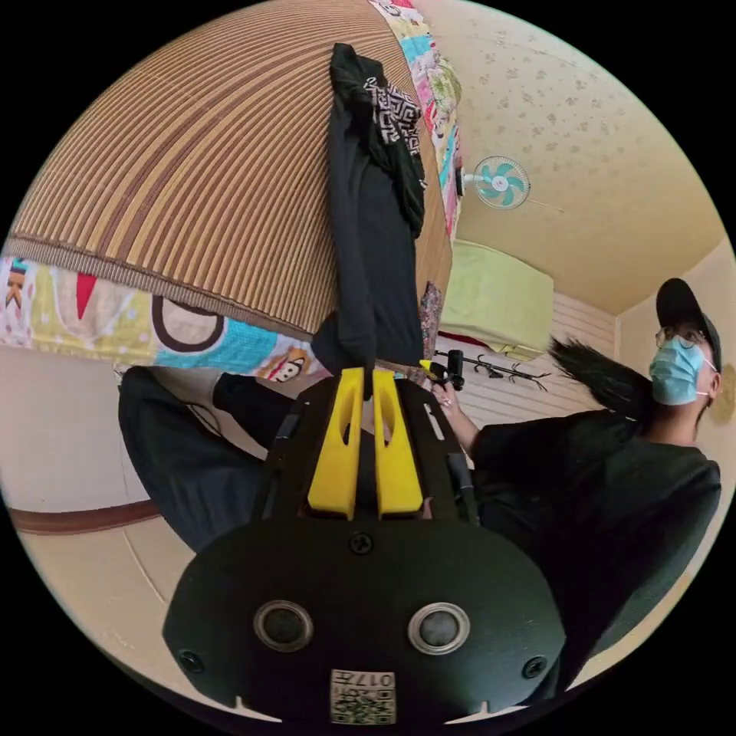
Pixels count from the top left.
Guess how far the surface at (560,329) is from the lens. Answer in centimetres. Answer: 191.2cm
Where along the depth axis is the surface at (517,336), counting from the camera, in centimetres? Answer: 182.7cm
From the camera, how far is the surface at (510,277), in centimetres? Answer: 182.4cm
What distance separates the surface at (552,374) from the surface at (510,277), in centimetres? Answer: 118.3cm
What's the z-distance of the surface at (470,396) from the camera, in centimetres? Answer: 229.6cm
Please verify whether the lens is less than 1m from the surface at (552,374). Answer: no
